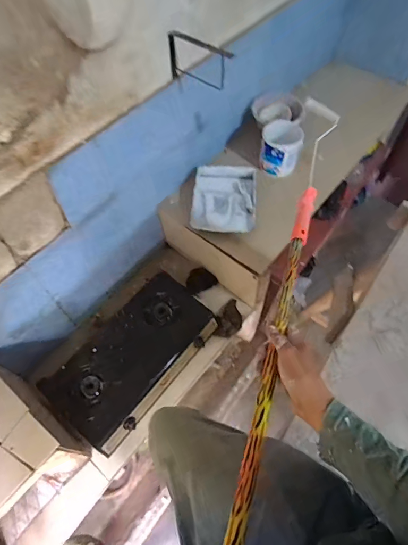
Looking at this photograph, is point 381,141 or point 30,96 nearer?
point 30,96

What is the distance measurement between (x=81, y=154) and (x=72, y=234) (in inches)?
12.11

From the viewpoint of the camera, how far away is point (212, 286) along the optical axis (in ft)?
5.748

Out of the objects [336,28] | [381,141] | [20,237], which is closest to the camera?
[20,237]

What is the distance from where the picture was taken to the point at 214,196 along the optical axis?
1.517 metres

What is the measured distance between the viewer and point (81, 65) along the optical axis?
3.056 ft

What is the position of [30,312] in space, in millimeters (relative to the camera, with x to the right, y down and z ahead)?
(-669, 155, 1332)

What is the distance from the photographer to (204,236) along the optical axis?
1538 mm

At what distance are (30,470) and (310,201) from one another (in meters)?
1.062

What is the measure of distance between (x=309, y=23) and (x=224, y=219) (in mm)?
897

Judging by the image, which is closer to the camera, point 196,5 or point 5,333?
point 196,5

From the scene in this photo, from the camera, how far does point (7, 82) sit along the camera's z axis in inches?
31.80

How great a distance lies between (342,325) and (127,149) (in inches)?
38.02

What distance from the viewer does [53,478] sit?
1.314 m

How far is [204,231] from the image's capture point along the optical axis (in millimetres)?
1539

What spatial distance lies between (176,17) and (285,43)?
2.045ft

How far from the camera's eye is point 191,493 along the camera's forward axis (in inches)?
19.52

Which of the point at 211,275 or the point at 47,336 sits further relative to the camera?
the point at 211,275

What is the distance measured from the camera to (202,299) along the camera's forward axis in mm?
1721

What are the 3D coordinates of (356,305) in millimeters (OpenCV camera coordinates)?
(314, 67, 711)

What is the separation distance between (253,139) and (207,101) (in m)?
0.404

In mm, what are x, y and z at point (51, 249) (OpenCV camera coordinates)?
(-547, -81, 1240)

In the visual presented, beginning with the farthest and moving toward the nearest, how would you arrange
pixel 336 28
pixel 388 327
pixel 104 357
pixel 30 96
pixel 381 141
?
pixel 381 141
pixel 336 28
pixel 104 357
pixel 30 96
pixel 388 327
